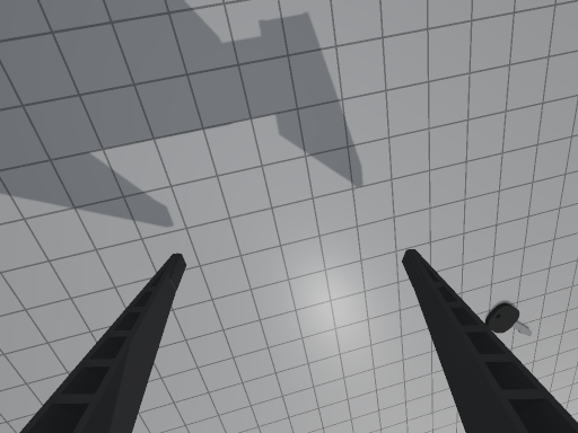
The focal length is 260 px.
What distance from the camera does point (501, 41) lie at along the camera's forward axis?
138 mm

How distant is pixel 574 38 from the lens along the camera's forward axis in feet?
0.471

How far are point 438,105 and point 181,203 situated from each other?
152 mm

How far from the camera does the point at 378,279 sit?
0.174 meters

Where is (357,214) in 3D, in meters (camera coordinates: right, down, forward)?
(0.042, -0.001, 0.156)

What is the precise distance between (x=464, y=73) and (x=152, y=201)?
0.181 meters

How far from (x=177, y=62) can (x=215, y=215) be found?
76mm

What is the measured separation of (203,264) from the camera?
151 millimetres

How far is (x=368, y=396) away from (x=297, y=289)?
0.123 metres

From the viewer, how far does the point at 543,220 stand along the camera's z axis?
0.591 feet

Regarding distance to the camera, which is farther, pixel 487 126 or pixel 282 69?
pixel 487 126

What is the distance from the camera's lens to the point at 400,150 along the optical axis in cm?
14.8

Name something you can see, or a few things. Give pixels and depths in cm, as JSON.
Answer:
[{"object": "key", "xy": [505, 319], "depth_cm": 20.1}]

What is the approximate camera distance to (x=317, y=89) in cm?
13.1

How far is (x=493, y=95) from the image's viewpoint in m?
0.146

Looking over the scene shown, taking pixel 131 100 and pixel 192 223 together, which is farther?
pixel 192 223

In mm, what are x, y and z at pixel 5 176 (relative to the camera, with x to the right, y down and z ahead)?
(-134, -19, 122)
